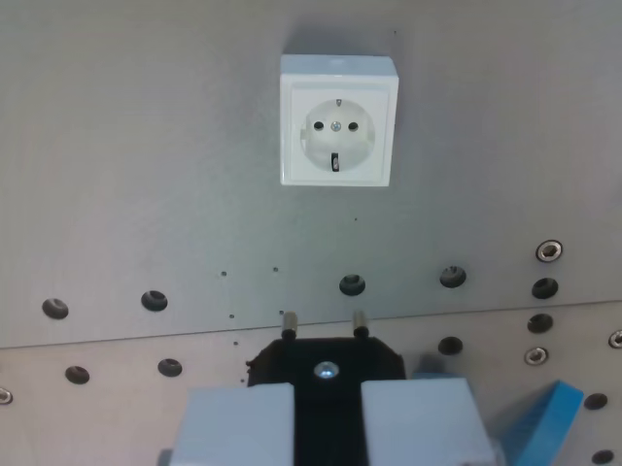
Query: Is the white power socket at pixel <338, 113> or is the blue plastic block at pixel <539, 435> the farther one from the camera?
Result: The blue plastic block is further away.
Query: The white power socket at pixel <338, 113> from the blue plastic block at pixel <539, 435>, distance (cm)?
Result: 30.0 cm or so.
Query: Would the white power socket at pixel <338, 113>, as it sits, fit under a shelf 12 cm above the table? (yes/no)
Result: yes
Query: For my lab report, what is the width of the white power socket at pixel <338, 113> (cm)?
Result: 5.9 cm
